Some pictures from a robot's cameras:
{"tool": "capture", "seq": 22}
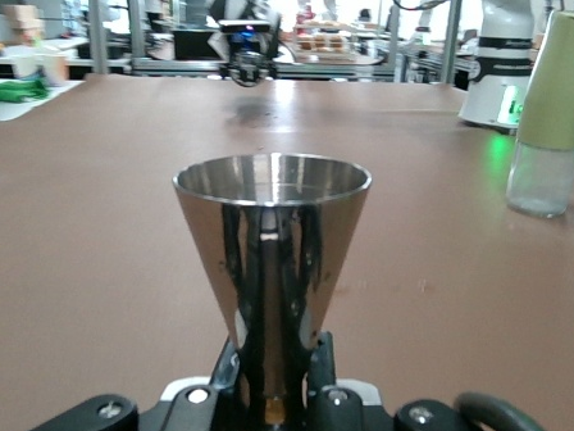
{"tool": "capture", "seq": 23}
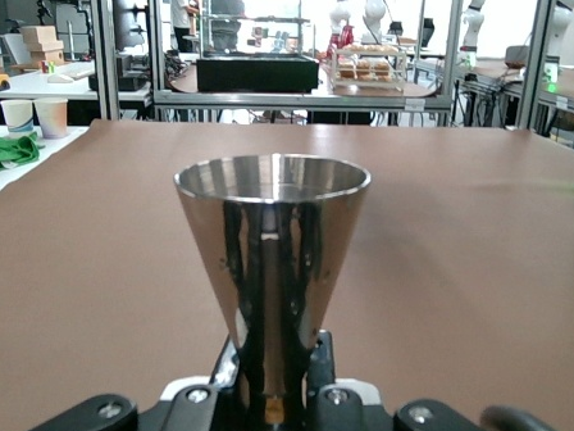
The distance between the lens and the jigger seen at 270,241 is 108 mm.
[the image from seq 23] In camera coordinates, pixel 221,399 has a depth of 123 mm.
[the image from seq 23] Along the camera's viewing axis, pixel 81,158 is 995 mm out.
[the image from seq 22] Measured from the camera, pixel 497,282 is 441 mm away.
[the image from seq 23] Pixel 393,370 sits 420 mm from the camera.
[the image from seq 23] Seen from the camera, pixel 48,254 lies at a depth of 603 mm.
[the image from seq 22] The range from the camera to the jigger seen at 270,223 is 105 mm.
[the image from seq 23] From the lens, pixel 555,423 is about 364 mm away.
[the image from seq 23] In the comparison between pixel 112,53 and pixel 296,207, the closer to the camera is pixel 296,207.
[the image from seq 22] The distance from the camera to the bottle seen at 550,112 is 544 mm.
